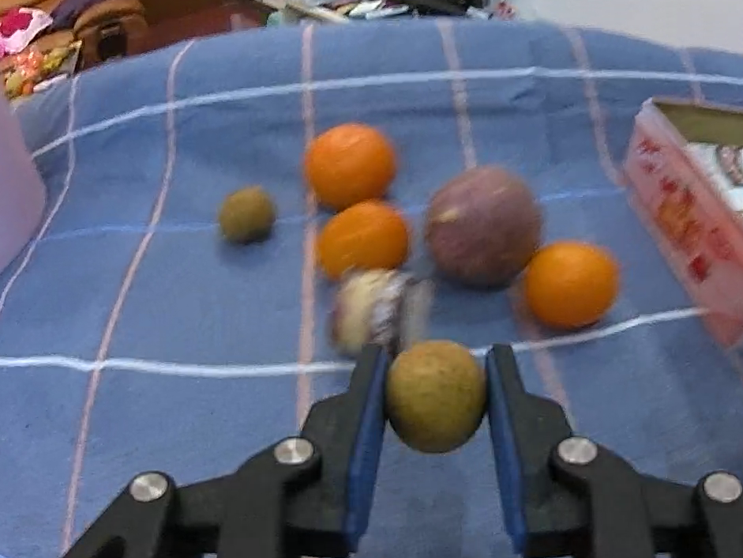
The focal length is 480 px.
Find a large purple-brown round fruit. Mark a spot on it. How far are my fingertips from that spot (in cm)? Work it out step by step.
Where the fingertips would meet: at (434, 363), depth ≈ 13.1 cm
Large purple-brown round fruit: at (482, 227), depth ≈ 18.3 cm
Forward = object depth - fingertip depth = 18.3 - 13.1 = 5.2 cm
Right of the fingertips ≈ 1.8 cm
Down from the fingertips ≈ -3.9 cm
Straight-line distance = sqrt(forward^2 + right^2 + down^2) = sqrt(5.2^2 + 1.8^2 + (-3.9)^2) = 6.7 cm
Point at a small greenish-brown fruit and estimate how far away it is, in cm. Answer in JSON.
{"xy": [434, 394], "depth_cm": 10.2}
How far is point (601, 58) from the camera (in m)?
0.301
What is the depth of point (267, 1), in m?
3.113
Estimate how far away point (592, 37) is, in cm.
30.8
